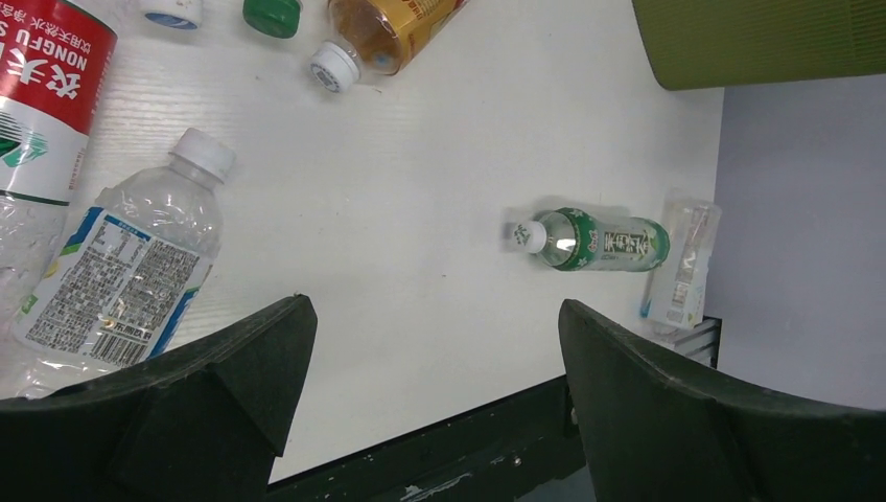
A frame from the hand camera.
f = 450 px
To widen the gap between the bottle seen at [580, 241] and the white cap seen at [197, 149] by nudging only the white cap seen at [197, 149], which side of the white cap seen at [197, 149] do you touch, left or right, in the camera's view? Return JSON.
Answer: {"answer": "right"}
Cutting a taut straight cable from the camera to each object, which object, the white cap seen at [197, 149] or the bottle seen at [580, 241], gets the shorter cable? Return JSON.
Answer: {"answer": "the white cap"}
Starting at the bottle seen at [580, 241] in the picture, which horizontal direction leads away from the white cap seen at [197, 149], right or left? Return JSON.
Answer: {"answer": "right"}
In a depth image where larger numbers mean farther from the camera, which would have the smaller value, the white cap seen at [197, 149] or the bottle seen at [580, 241]? Return JSON.
Answer: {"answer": "the white cap"}
